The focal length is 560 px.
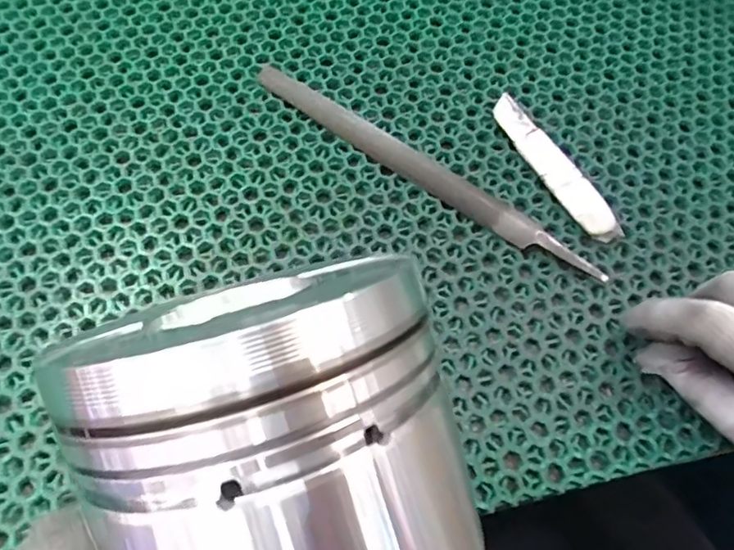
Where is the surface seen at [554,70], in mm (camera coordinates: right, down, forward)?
(126, -137, 376)

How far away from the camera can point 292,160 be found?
34.2cm

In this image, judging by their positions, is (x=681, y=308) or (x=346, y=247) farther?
(x=346, y=247)

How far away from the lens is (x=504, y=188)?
33.8 cm

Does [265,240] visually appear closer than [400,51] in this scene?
Yes

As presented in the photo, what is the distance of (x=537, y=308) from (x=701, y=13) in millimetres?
270

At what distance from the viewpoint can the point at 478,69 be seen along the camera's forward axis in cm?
37.6

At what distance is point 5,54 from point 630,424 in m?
0.44

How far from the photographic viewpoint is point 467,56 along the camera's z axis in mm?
381

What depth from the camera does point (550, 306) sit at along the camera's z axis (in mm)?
309

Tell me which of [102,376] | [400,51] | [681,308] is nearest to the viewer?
[102,376]

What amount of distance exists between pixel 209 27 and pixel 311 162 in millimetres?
132

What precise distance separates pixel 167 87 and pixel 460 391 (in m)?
0.26

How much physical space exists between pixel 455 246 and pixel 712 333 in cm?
13.4

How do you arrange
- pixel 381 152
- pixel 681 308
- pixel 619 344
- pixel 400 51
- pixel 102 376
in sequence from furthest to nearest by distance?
1. pixel 400 51
2. pixel 381 152
3. pixel 619 344
4. pixel 681 308
5. pixel 102 376

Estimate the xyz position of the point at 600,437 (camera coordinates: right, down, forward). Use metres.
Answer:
(0.117, 0.082, 0.281)

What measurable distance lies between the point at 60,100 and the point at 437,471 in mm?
339

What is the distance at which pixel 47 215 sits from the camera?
12.63 inches

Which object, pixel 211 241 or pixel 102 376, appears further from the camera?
pixel 211 241

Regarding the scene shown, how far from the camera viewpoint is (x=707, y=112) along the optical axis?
0.36 meters

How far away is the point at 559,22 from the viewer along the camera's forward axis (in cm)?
39.6

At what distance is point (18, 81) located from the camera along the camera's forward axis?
361 millimetres

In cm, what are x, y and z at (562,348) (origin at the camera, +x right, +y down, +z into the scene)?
(10.5, 3.9, 30.0)
